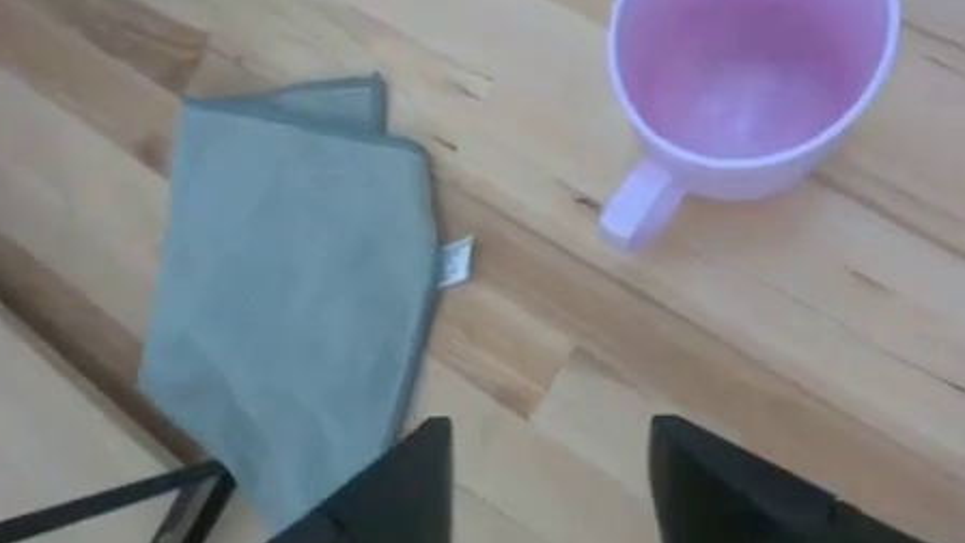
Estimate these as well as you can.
Suppose a toy car drives from the light purple mug straight to the photo's left side. Does it have to cross the middle of the photo?
Options: no | yes
yes

In a selfie-style mirrored version of this photo, is the light purple mug on the right side?
Options: no | yes
no

